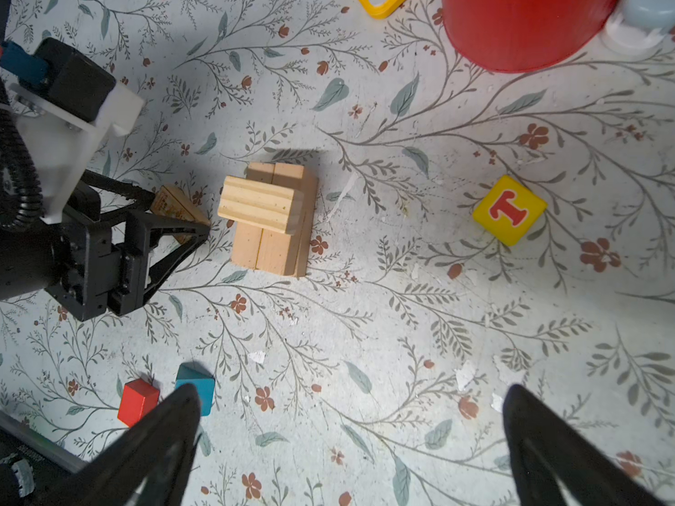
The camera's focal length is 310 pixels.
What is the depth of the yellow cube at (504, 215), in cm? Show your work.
Real size ≈ 3.1 cm
Edges: (491, 232), (526, 188)
Size in pixels = √((526 - 491)² + (232 - 188)²) = 56 px
Distance from the camera = focal length × real size / size in pixels = 310 × 3.1 / 56 = 17.2 cm
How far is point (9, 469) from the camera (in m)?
0.322
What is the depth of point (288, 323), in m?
0.243
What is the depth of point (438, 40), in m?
0.221
